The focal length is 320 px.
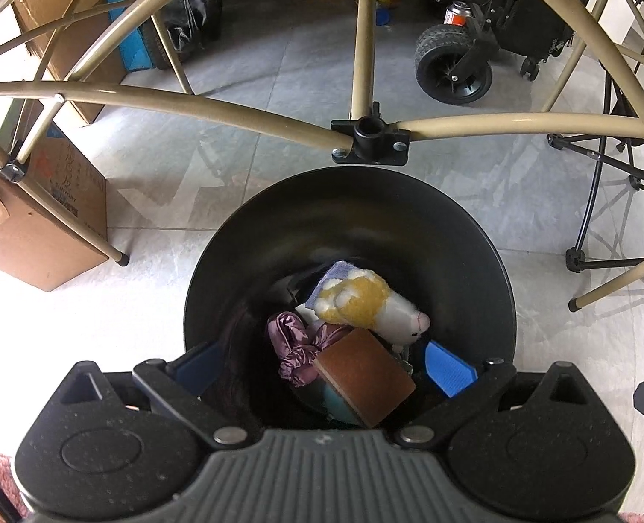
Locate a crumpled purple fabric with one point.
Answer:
[300, 342]

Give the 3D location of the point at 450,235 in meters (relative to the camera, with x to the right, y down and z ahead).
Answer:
(0.100, -0.020, 0.234)

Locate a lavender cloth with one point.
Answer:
[338, 273]

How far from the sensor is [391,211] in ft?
0.848

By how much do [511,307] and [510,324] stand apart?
12 mm

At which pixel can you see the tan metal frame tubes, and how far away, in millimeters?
[199,103], 163 millimeters

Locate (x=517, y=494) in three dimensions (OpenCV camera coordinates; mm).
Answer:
(34, 41, 36)

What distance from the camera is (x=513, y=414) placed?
5.9cm

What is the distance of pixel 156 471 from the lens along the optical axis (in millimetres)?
44

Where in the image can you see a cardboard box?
(41, 218)

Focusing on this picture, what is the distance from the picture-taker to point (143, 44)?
2.152ft

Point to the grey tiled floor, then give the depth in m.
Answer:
(165, 167), 0.595 m

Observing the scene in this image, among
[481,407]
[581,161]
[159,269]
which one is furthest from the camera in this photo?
[581,161]

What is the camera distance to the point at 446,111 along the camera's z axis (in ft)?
2.011

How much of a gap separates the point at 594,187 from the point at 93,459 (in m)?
0.693

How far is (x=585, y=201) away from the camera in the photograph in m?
0.523

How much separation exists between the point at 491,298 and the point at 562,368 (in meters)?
0.140

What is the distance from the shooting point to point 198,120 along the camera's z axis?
25.08 inches

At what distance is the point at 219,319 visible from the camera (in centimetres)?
23.6

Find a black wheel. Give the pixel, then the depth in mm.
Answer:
[453,66], 517 mm

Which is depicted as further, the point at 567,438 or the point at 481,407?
the point at 481,407

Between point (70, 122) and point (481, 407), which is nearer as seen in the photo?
point (481, 407)

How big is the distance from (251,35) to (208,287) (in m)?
0.898
